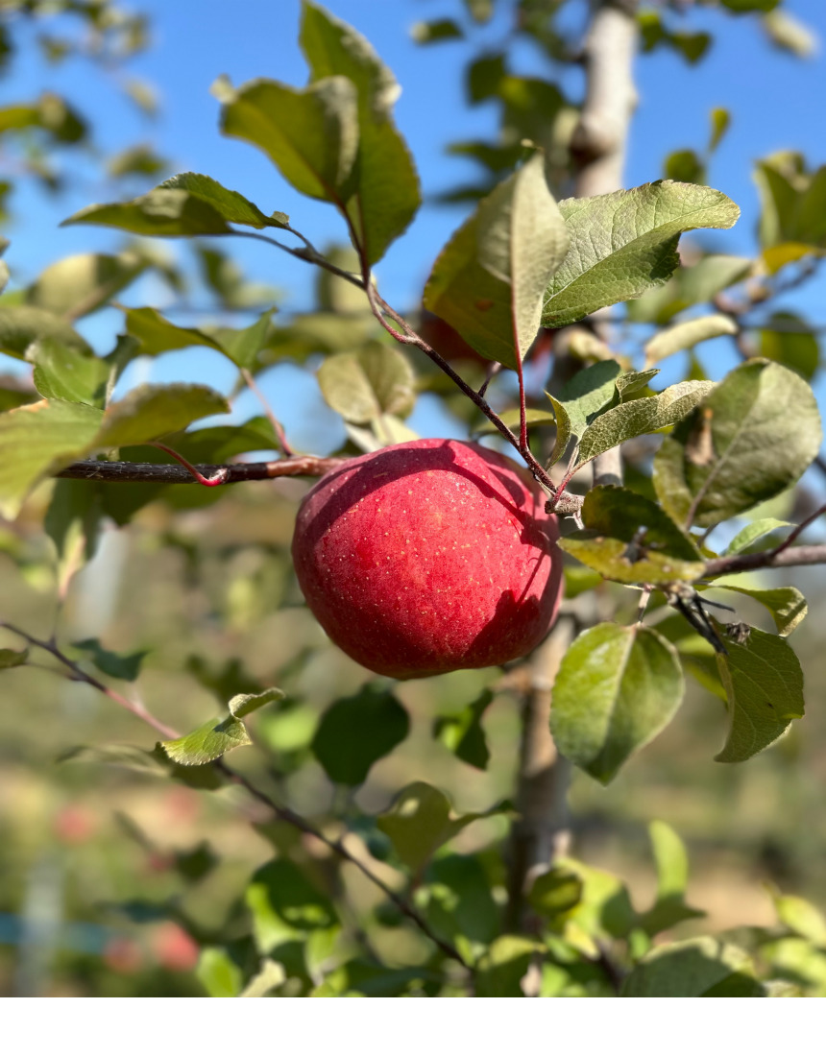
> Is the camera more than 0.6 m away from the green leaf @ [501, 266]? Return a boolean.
false
